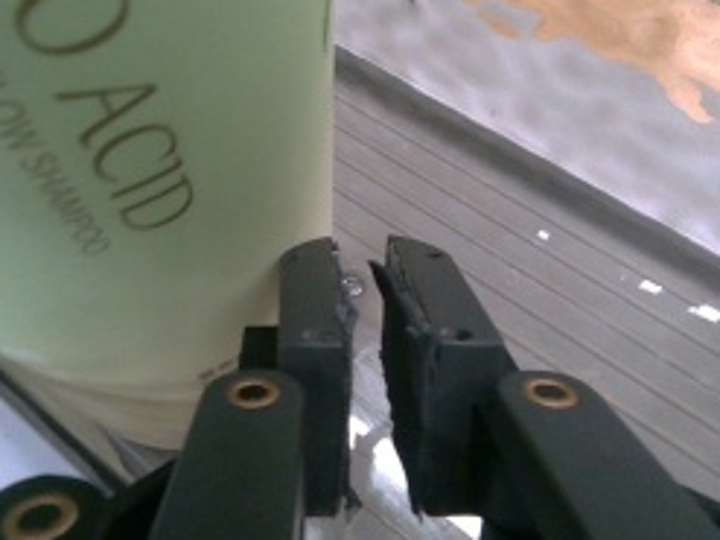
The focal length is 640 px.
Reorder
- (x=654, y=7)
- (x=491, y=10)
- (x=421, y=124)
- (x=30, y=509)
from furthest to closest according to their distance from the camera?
(x=421, y=124) → (x=491, y=10) → (x=654, y=7) → (x=30, y=509)

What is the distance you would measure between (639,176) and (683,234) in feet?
0.08

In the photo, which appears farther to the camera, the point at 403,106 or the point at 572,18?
the point at 403,106

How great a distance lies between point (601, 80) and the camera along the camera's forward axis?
0.17 metres

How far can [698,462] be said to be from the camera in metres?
0.17

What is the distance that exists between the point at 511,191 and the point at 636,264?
0.04 m

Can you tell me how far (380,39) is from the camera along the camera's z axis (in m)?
0.21

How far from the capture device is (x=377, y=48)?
8.62 inches

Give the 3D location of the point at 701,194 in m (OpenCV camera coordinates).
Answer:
(0.095, -0.021, 0.185)

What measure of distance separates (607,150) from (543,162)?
0.071 feet

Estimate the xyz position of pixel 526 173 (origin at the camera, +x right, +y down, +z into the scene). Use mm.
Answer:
(53, -31, 208)

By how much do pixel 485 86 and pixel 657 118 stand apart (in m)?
0.05

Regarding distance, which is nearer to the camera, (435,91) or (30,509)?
(30,509)

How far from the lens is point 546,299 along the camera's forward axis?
7.49 inches

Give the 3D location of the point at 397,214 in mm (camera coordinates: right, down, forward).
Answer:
(11, -17, 200)

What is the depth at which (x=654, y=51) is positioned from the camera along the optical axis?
6.27 inches

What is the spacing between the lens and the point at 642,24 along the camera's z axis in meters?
0.16

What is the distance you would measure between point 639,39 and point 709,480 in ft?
0.37

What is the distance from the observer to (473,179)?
0.21m

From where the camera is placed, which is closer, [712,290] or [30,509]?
[30,509]

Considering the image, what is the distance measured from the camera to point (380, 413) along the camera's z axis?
0.17 m

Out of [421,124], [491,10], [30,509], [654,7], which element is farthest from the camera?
[421,124]
